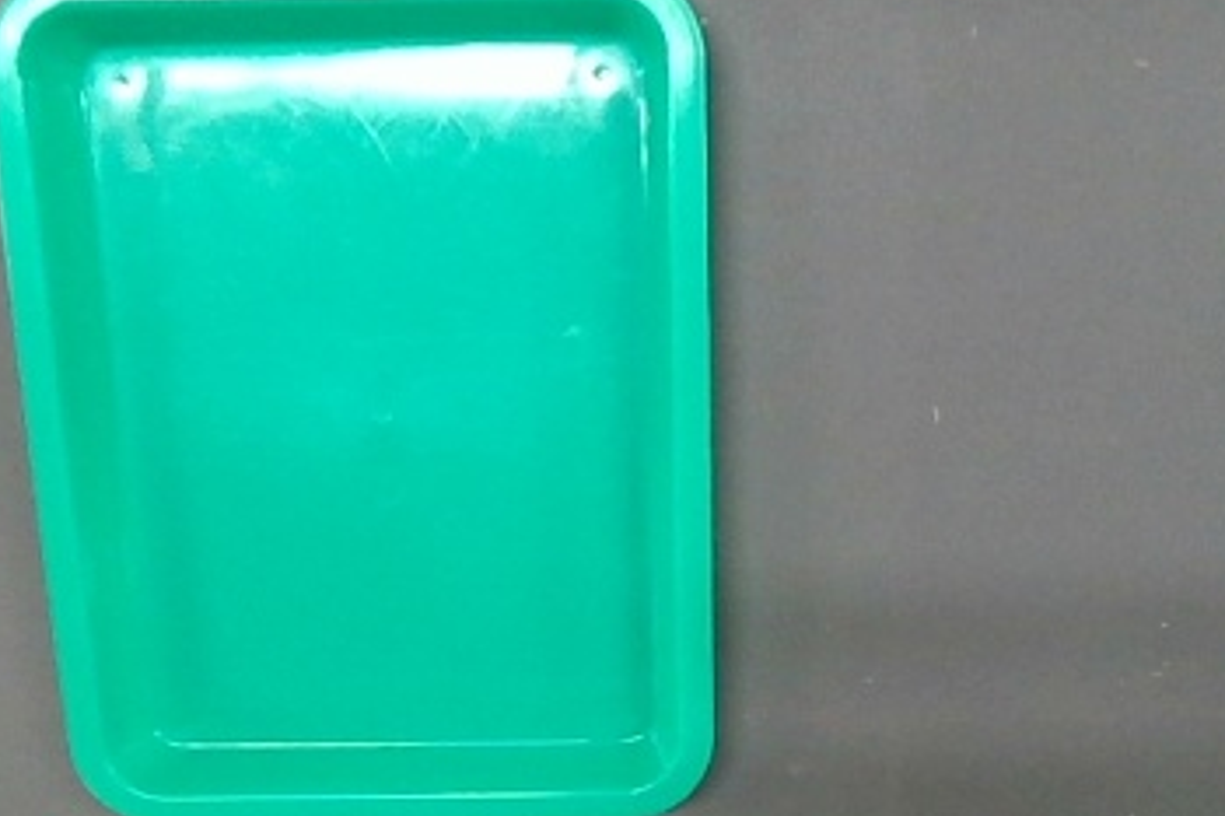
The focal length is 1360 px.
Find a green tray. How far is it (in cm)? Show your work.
Location: (348, 386)
Opposite edges: (22, 401), (711, 386)
Span in the image = sqrt((711 - 22)^2 + (401 - 386)^2) = 689 px
Actual span: about 26.7 cm
Depth = focal length * actual span / span in the image = 1360 * 26.7 / 689 = 52.7 cm
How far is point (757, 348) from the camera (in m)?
0.546
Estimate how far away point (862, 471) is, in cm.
55.7
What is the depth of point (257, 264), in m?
0.539
